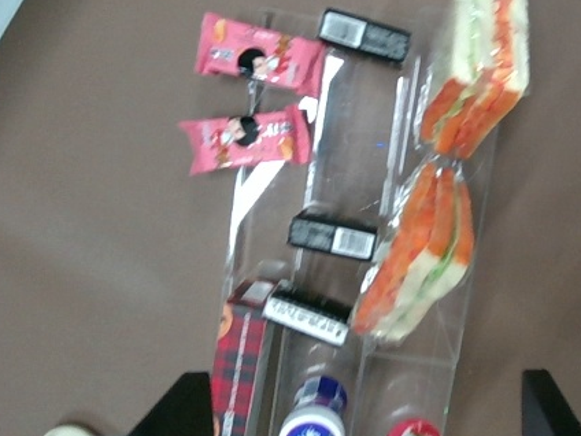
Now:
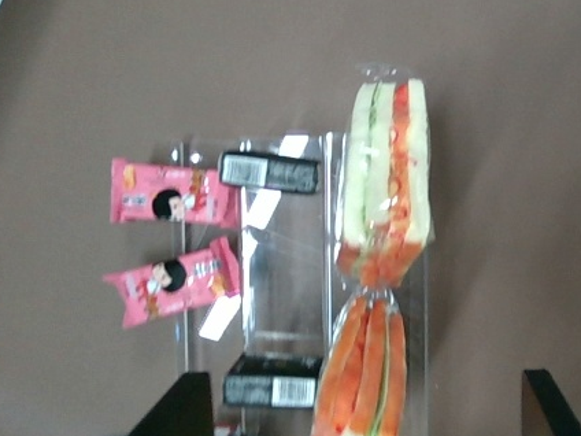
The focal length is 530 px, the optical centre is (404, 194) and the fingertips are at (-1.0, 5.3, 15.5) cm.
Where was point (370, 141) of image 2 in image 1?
[477, 6]
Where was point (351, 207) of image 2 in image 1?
[460, 53]
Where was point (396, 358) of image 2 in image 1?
[465, 212]
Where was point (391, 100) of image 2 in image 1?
out of view
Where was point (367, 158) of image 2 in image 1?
[475, 18]
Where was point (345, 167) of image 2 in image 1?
[449, 29]
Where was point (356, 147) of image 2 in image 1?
[465, 7]
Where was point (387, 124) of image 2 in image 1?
out of view
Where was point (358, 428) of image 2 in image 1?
[434, 251]
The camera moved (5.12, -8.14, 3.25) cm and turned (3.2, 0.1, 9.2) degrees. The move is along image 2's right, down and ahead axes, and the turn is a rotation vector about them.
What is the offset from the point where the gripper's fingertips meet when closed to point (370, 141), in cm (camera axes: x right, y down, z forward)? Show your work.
Match in image 1: (477, 6)
Lens distortion: small
With the camera's turn undone = (477, 6) rotated by (-3.2, -0.1, -9.2) degrees = (447, 30)
Disparity in y = 30 - 141 = -111 px
Pixels from centre = 30 - 194 = -164 px
Depth = (focal length × move down - pixels from centre × move ahead) / disparity = (530 × (-8.14) - (-164) × 3.25) / (-111) = (-4314.2 - (-533)) / (-111) = -3781.2 / (-111) = 34.1 cm
Right of the camera = (x - centre x) × depth / focal length = (370 - 404) × 34.1 / 530 = -2.2 cm
Down from the camera = (y - centre y) × depth / focal length = (141 - 194) × 34.1 / 530 = -3.4 cm
Offset = (right, down, depth) - fingertips = (-2.2, -3.4, 34.1) - (-1.0, 5.3, 15.5) = (-1.2, -8.7, 18.6) cm
Between the fingers? no
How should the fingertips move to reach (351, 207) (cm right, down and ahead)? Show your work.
Match in image 1: (460, 53)
Lens distortion: small
With the camera's turn undone = (460, 53) rotated by (-3.2, -0.1, -9.2) degrees = (438, 77)
Disparity in y = 77 - 207 = -130 px
Pixels from centre = 77 - 194 = -117 px
Depth = (focal length × move down - pixels from centre × move ahead) / disparity = (530 × (-8.14) - (-117) × 3.25) / (-130) = (-4314.2 - (-380.25)) / (-130) = -3933.95 / (-130) = 30.3 cm
Right of the camera = (x - centre x) × depth / focal length = (351 - 404) × 30.3 / 530 = -3.0 cm
Down from the camera = (y - centre y) × depth / focal length = (207 - 194) × 30.3 / 530 = 0.7 cm
Offset = (right, down, depth) - fingertips = (-3.0, 0.7, 30.3) - (-1.0, 5.3, 15.5) = (-2.0, -4.6, 14.8) cm
Between the fingers? no
